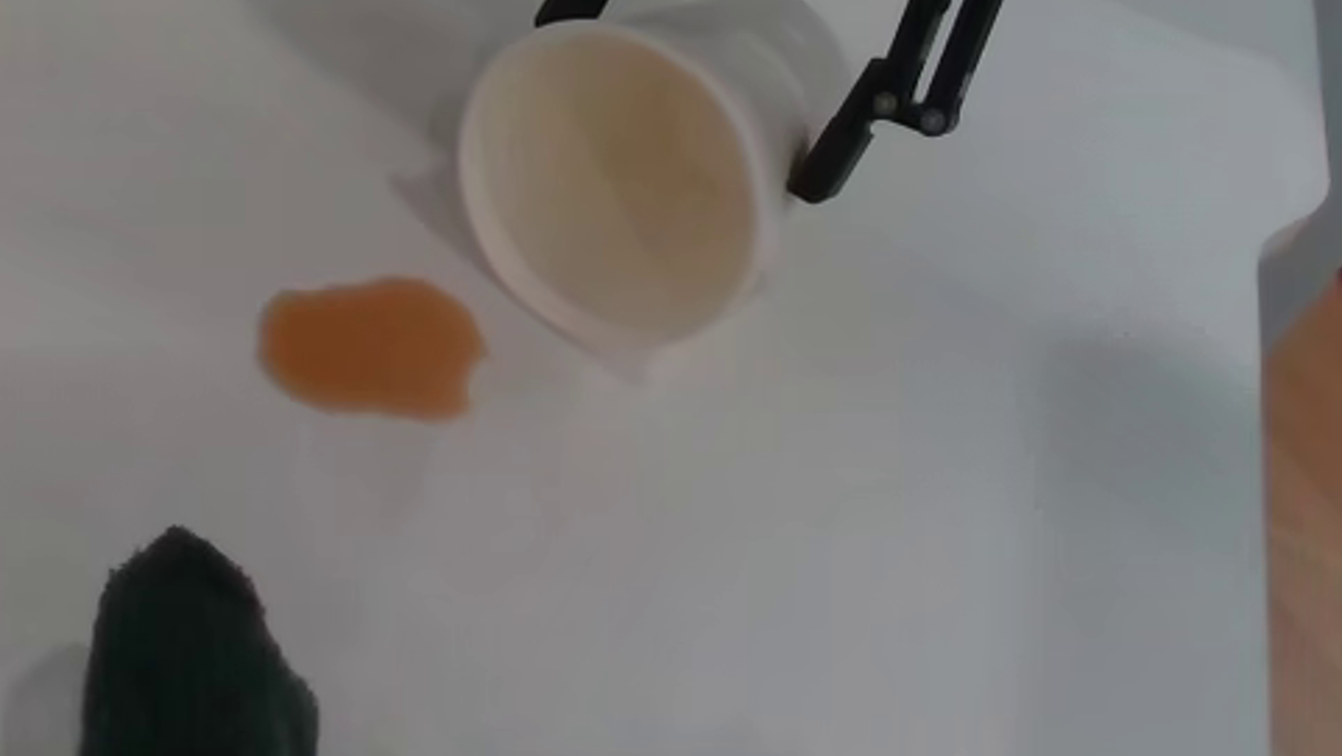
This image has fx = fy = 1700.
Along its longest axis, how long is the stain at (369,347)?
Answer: roughly 4.7 centimeters
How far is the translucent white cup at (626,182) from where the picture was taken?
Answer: roughly 38.0 centimeters
